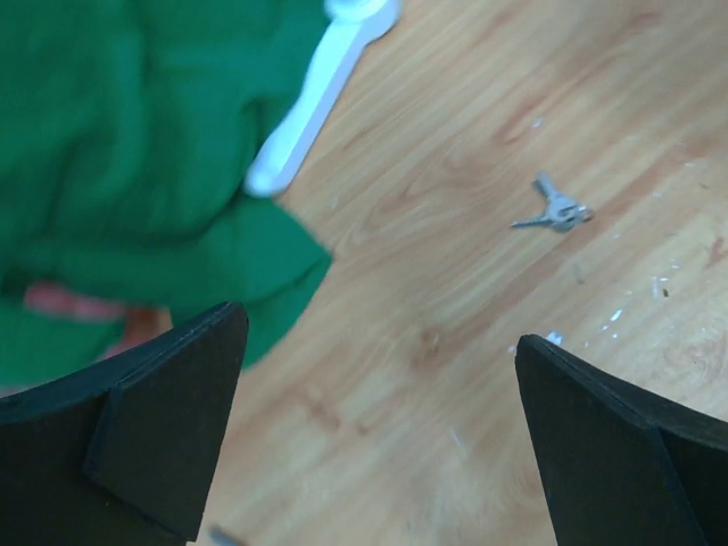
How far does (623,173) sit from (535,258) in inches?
3.37

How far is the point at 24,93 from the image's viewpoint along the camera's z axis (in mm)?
236

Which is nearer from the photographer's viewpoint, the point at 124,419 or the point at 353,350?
the point at 124,419

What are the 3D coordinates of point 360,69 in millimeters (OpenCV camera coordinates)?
(-3, -172, 418)

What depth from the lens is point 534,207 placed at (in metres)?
0.35

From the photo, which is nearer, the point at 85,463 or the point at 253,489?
the point at 85,463

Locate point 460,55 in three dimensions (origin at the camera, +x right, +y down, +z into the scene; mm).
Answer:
(78, -176, 395)

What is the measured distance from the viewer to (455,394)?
32.8 cm

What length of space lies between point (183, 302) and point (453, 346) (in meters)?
0.18

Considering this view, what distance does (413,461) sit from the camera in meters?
0.33

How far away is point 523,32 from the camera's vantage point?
0.39m

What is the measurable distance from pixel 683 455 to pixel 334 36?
0.41 metres

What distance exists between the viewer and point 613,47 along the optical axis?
36.1 centimetres

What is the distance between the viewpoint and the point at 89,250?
0.880ft

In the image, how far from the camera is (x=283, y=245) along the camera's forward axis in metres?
0.38

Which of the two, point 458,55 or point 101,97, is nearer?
point 101,97

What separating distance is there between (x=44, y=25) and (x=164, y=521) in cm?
26.2
